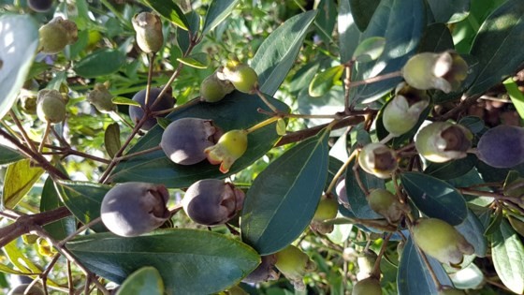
Does the gap between the lens and the dark green leaf at 225,120 exceed 40 centimetres? (Y/N) Answer: N
What's the length of the vector from the green unripe fruit at 441,241 to the dark purple fruit at 135,208? No need to be exact. Write numbers in words. Answer: Seven centimetres
what is distance of the dark purple fruit at 135,208 to the camera
No need to be exact. Write numbers in words. Answer: Eighteen centimetres
how far apart the surface at 226,154 and the surface at 305,213
No need to be exact. Write numbers in words. Answer: Two centimetres
